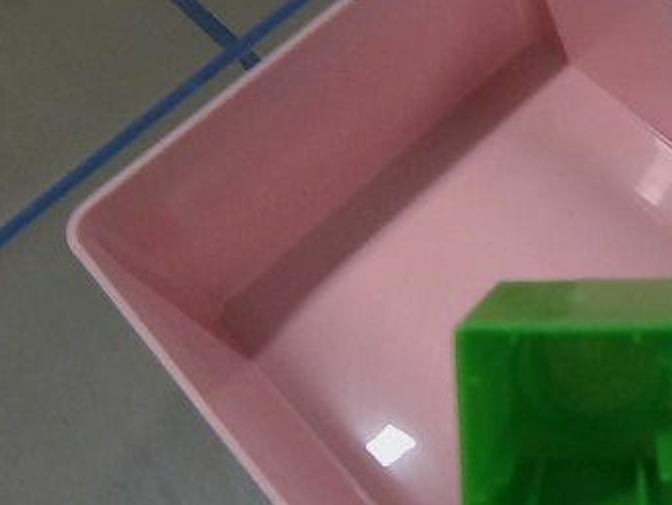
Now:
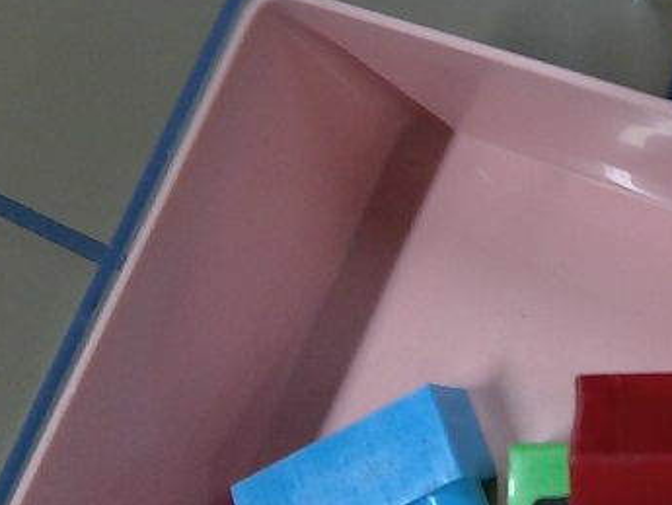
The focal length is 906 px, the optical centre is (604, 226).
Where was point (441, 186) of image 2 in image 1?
[540, 99]
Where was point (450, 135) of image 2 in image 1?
[564, 64]
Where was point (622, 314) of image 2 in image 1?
[648, 245]
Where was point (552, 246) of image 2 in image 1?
[612, 175]
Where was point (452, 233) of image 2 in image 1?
[535, 136]
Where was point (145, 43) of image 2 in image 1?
out of view
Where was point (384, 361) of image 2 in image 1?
[439, 210]
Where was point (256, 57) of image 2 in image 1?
out of view
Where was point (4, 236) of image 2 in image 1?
out of view
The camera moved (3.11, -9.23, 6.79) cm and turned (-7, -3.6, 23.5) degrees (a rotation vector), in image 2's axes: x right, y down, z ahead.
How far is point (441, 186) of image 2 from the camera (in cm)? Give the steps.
In image 1: (540, 99)
Lens distortion: small
Corrected for the turn = (540, 99) rotated by (7, 3.6, -23.5) degrees = (526, 13)
Shift in y = 13 - 186 = -173 px
Pixels from centre = 13 - 226 = -213 px
Depth = (focal length × move down - pixels from centre × move ahead) / shift = (906 × (-9.23) - (-213) × 6.79) / (-173) = (-8362.38 - (-1446.27)) / (-173) = -6916.11 / (-173) = 40.0 cm
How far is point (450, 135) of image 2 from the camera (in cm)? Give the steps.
In image 1: (564, 64)
Lens distortion: small
Corrected for the turn = (564, 64) rotated by (7, 3.6, -23.5) degrees = (533, -31)
Shift in y = -31 - 135 = -166 px
Pixels from centre = -31 - 226 = -257 px
Depth = (focal length × move down - pixels from centre × move ahead) / shift = (906 × (-9.23) - (-257) × 6.79) / (-166) = (-8362.38 - (-1745.03)) / (-166) = -6617.35 / (-166) = 39.9 cm
